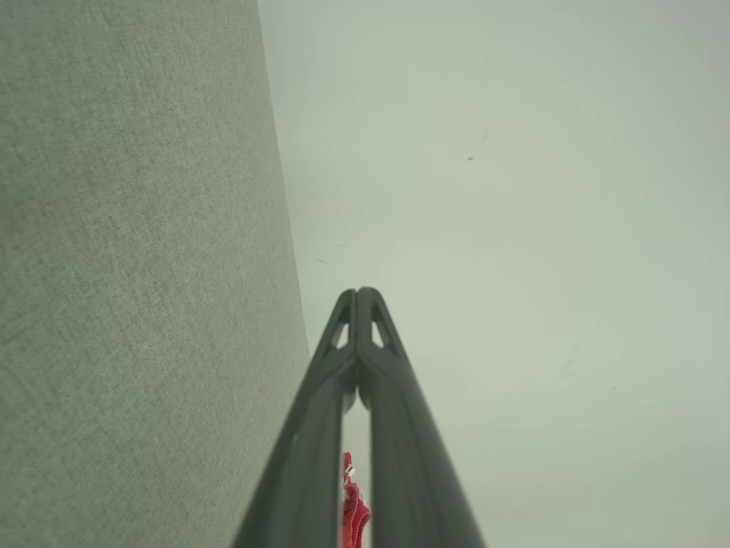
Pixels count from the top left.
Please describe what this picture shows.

A dark gripper with its two fingers nearly closed points toward a pale, lightly marked surface beside a grey-green textured one, with a small red item partly visible near the bottom.

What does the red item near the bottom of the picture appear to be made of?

Fabric

Camera distance of the pale wall near (550, 229) in mm? A rough figure will do.

631

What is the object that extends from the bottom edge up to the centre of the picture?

A two-fingered gripper

